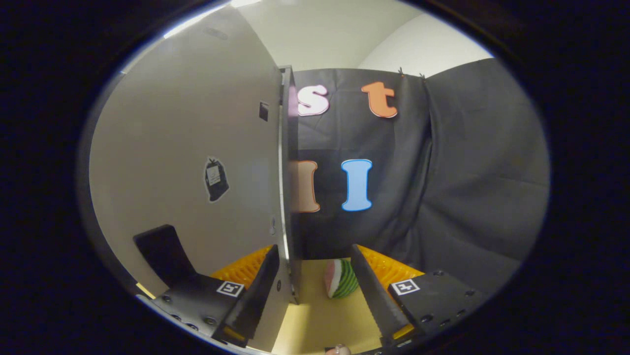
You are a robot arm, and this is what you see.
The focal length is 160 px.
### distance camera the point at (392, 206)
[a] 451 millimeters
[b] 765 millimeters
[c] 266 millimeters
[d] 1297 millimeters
[b]

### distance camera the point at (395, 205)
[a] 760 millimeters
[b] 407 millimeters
[a]

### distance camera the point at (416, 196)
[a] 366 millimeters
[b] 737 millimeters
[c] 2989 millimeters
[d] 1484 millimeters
[b]

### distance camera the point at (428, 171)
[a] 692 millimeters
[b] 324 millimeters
[a]

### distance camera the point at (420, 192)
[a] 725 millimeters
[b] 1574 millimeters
[a]

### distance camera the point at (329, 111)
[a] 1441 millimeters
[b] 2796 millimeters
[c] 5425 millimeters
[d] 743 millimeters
[d]

